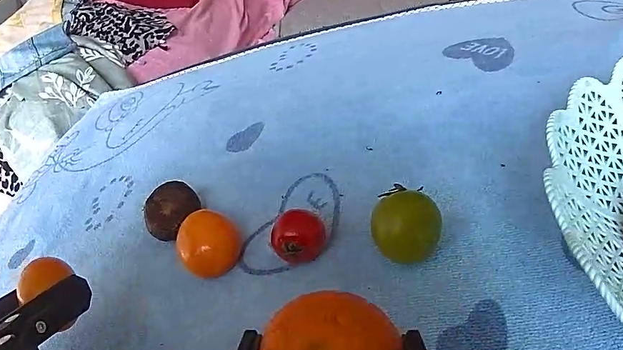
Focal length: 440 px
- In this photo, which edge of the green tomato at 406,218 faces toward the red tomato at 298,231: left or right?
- Left
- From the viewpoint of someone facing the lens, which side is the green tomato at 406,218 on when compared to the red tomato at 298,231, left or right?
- Left
